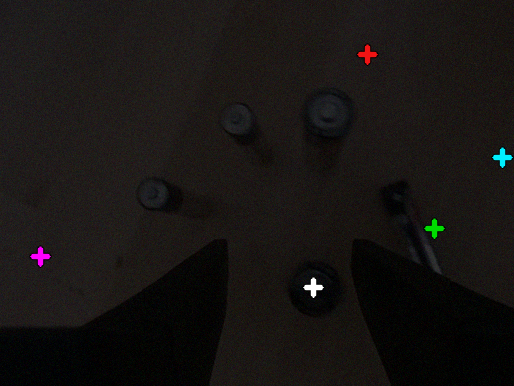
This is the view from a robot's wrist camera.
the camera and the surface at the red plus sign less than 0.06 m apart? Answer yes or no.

no

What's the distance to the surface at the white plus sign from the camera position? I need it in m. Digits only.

0.088

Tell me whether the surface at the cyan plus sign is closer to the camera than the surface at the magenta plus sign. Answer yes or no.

yes

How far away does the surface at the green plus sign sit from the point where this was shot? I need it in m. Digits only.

0.131

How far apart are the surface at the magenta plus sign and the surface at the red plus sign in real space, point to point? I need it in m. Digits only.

0.166

